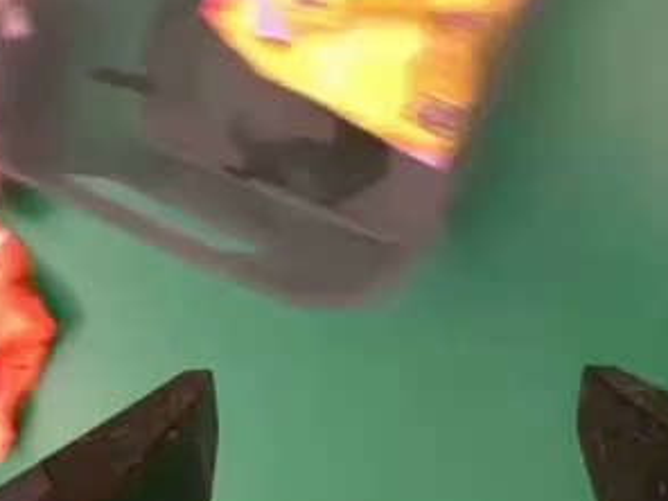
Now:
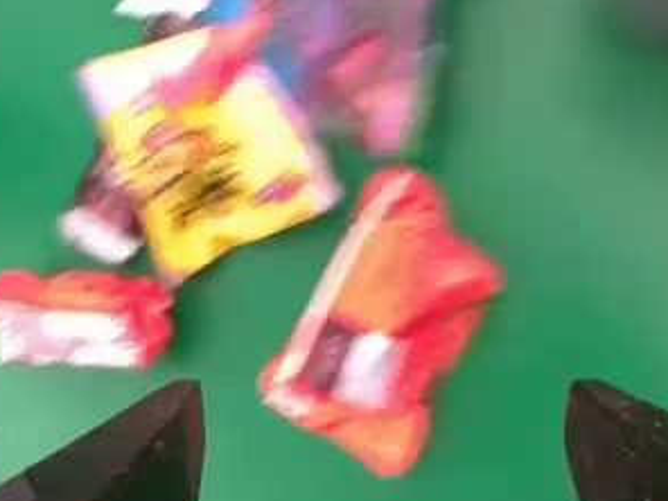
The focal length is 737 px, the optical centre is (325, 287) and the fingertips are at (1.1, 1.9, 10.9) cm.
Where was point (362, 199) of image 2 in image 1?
out of view
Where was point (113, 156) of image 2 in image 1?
out of view
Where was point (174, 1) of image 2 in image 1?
out of view
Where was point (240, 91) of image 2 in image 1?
out of view
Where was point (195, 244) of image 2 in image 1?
out of view
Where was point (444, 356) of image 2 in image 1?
[24, 381]
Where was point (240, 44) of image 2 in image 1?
out of view
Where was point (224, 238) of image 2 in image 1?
out of view
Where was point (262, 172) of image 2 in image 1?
out of view
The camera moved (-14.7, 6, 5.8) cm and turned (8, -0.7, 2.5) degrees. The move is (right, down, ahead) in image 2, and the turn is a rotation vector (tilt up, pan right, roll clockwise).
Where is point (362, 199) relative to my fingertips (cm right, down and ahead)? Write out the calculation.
In image 1: out of view, so can't triangulate
Depth by eye ≈ 23.4 cm
Right of the camera = (x - centre x) * depth / focal length = (362 - 325) * 23.4 / 737 = 1.2 cm
Down from the camera = (y - centre y) * depth / focal length = (199 - 287) * 23.4 / 737 = -2.8 cm
From the fingertips = (right, down, depth) - fingertips = (1.2, -2.8, 23.4) - (1.1, 1.9, 10.9) = (0.1, -4.7, 12.5) cm
Between the fingers? no
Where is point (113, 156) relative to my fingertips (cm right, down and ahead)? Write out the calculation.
In image 1: out of view, so can't triangulate
Depth by eye ≈ 25.6 cm
Right of the camera = (x - centre x) * depth / focal length = (113 - 325) * 25.6 / 737 = -7.4 cm
Down from the camera = (y - centre y) * depth / focal length = (156 - 287) * 25.6 / 737 = -4.6 cm
From the fingertips = (right, down, depth) - fingertips = (-7.4, -4.6, 25.6) - (1.1, 1.9, 10.9) = (-8.5, -6.5, 14.7) cm
Between the fingers? no
